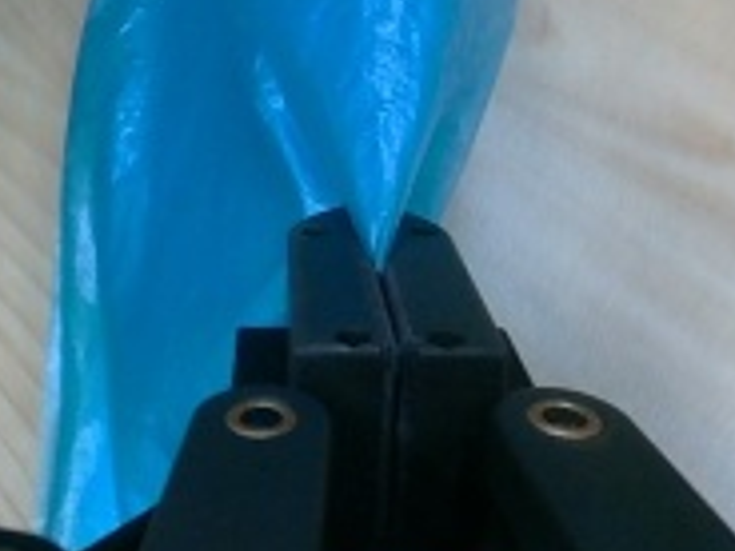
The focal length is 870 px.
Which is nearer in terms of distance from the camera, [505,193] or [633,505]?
[633,505]

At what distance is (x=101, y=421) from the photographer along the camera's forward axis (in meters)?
0.17

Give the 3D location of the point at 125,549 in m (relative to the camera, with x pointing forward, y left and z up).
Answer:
(0.067, 0.019, -0.022)

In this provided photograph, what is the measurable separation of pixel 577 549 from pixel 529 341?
12.2 centimetres

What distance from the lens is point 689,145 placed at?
0.641 ft

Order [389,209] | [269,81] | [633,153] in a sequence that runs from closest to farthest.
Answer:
[389,209] < [269,81] < [633,153]

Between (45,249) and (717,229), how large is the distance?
0.474 feet

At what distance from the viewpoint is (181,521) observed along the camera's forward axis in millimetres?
60

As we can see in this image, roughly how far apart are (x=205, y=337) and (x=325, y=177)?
4.6cm

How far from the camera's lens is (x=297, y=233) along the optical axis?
0.11 metres

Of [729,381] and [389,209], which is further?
[729,381]

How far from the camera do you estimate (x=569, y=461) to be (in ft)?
0.23

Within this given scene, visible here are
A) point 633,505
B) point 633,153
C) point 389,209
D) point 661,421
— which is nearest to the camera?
point 633,505

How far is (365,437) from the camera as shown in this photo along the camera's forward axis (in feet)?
0.27

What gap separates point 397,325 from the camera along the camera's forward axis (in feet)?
0.29

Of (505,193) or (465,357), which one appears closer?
(465,357)

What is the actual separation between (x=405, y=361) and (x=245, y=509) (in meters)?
0.03

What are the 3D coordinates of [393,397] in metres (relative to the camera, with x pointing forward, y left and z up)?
(0.083, -0.002, -0.011)

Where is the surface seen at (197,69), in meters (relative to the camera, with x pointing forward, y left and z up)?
(0.177, 0.036, 0.043)

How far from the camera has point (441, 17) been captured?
132 millimetres

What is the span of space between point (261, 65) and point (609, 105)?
86mm

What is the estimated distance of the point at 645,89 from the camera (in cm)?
20.1

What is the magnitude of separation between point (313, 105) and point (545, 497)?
86 mm
